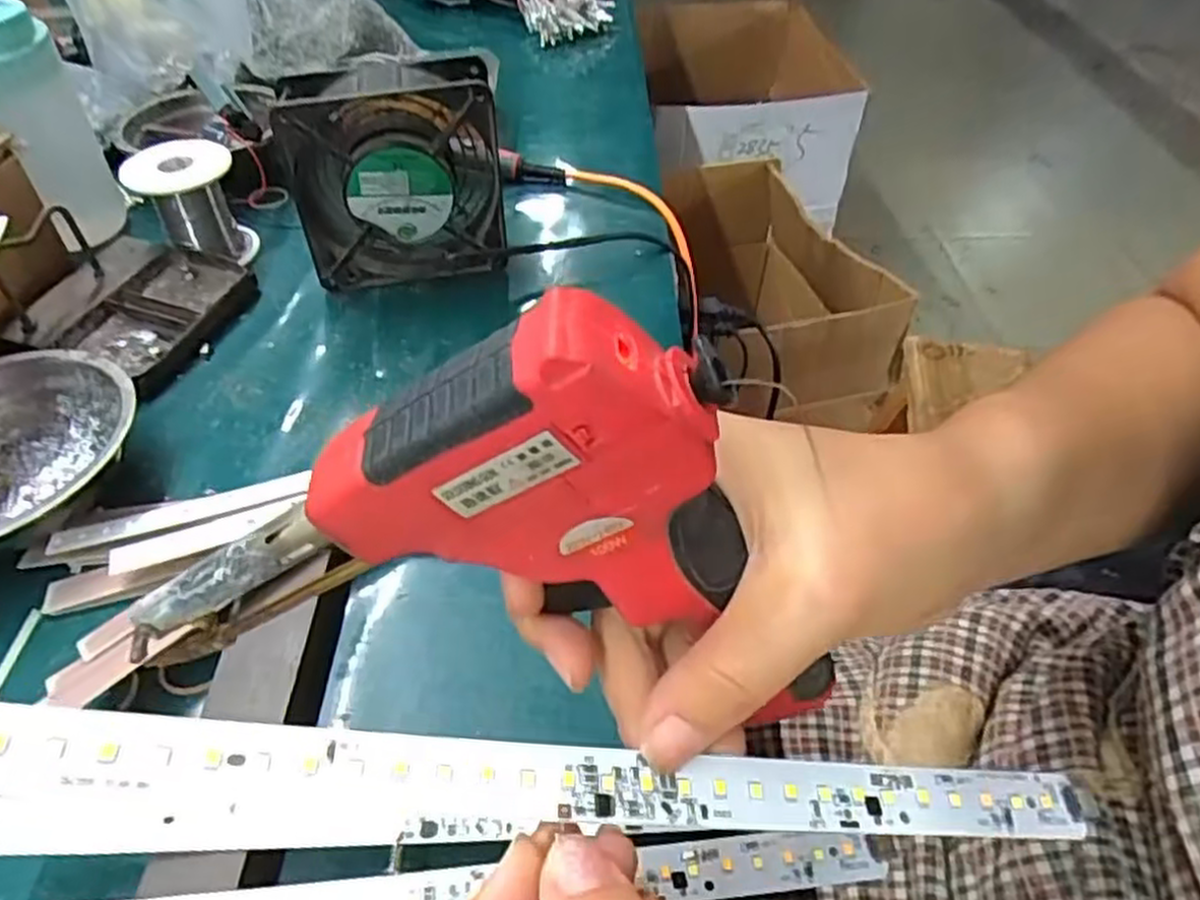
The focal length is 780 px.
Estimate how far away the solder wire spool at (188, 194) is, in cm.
51.7
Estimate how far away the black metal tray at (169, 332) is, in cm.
46.9
